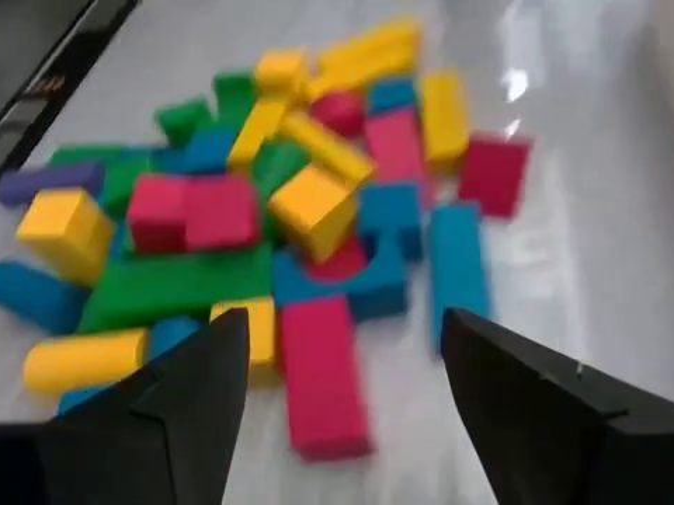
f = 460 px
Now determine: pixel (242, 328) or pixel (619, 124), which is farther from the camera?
pixel (619, 124)
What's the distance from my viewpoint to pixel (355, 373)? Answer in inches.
7.2 inches
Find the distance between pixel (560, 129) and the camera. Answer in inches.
10.7 inches
